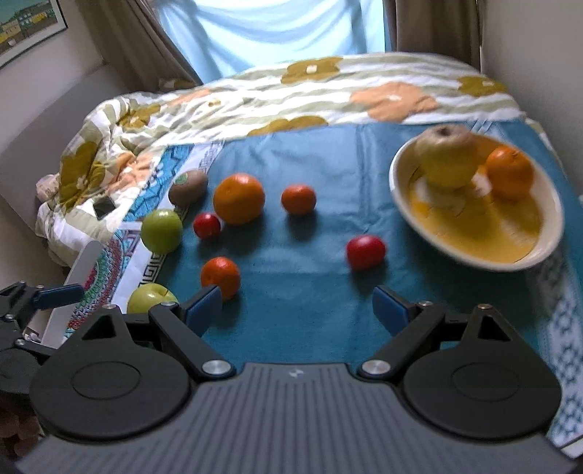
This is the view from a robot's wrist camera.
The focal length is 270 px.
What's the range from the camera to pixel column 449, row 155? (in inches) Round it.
Close to 9 inches.
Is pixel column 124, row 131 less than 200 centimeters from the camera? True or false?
True.
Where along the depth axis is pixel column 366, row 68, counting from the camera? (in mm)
About 965 millimeters from the camera.
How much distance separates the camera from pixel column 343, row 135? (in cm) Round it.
It's roughly 38 centimeters from the lens.
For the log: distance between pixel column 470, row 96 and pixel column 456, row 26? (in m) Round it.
Estimated: 0.69 meters.
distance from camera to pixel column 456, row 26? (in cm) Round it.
94 centimeters.
